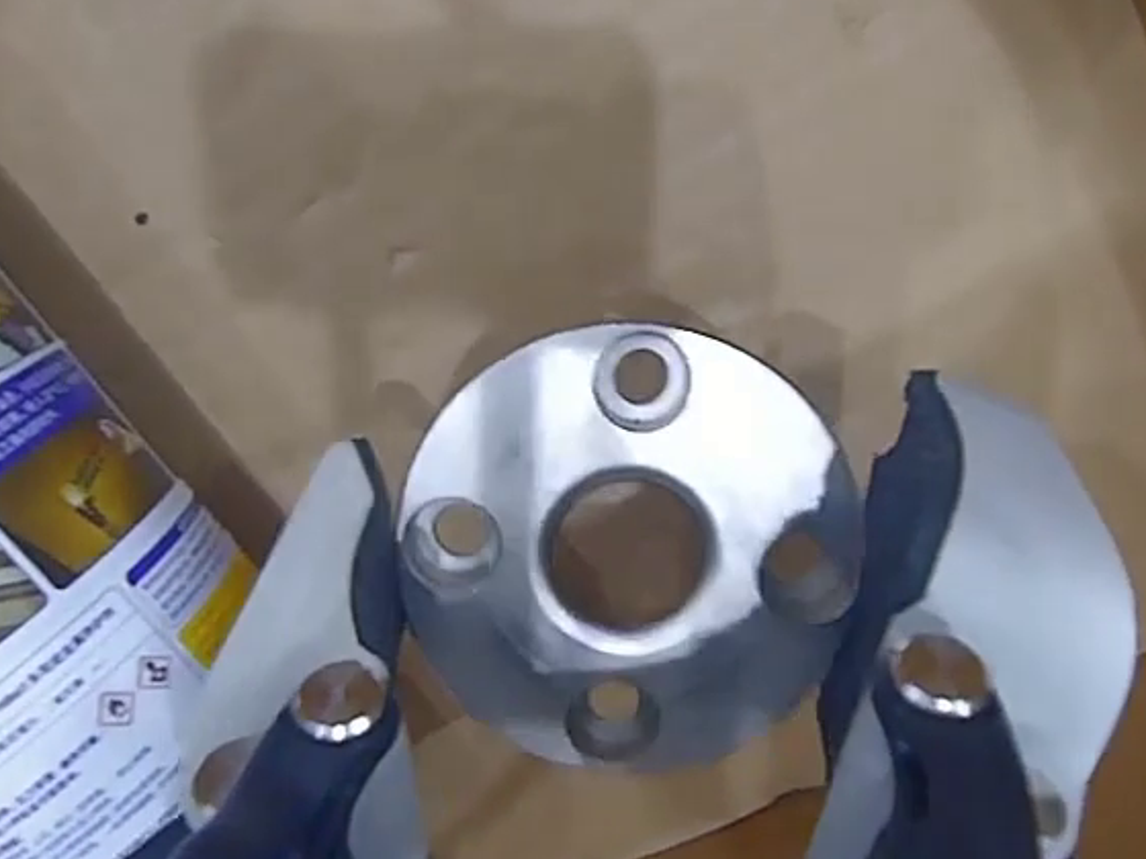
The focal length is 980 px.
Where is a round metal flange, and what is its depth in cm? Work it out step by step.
Pixel: (668, 667)
Edge pixels: (617, 764), (643, 325)
Apparent span = √((643 − 617)² + (764 − 325)²) = 440 px
Physical span ≈ 5.0 cm
Distance from the camera = focal length × physical span ÷ apparent span = 980 × 5.0 ÷ 440 = 11.1 cm
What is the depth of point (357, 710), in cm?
8.5
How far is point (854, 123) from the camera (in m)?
0.14
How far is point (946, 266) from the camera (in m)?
0.14
